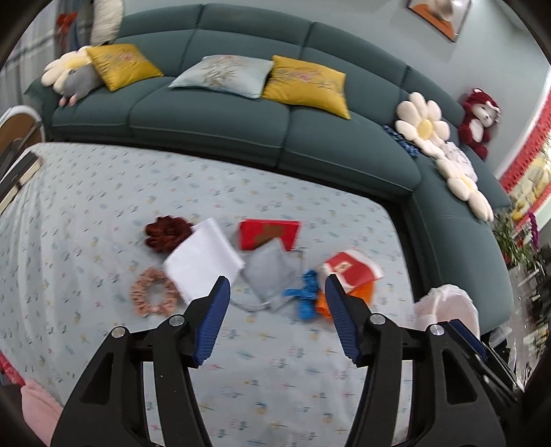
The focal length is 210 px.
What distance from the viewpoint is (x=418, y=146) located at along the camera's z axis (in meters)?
1.062

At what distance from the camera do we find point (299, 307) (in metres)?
0.290

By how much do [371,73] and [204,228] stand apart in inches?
55.74

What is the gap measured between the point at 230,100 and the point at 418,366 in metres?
0.940

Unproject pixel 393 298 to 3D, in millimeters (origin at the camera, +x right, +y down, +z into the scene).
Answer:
(226, 145, 346)

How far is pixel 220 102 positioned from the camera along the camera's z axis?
0.746m

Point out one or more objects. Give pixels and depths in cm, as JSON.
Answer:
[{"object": "flat red envelope", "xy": [269, 234], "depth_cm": 33.3}, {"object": "blue twisted wrapper", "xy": [307, 297], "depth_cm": 29.3}, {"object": "white folded paper", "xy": [203, 263], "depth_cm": 28.6}, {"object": "grey pouch", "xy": [270, 275], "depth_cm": 31.7}]

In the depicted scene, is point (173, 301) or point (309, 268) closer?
point (173, 301)

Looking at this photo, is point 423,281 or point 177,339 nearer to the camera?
point 177,339

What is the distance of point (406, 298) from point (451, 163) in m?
1.104

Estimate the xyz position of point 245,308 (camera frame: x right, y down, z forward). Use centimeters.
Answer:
(-4.4, 12.1, 28.2)

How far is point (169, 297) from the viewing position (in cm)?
24.7

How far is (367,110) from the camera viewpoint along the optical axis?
1101mm

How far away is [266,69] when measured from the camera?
0.888 metres

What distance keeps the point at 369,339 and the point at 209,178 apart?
415 millimetres

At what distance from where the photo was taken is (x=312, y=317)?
29.4cm

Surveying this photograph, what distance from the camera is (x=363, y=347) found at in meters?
0.065

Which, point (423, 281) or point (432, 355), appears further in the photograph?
point (423, 281)
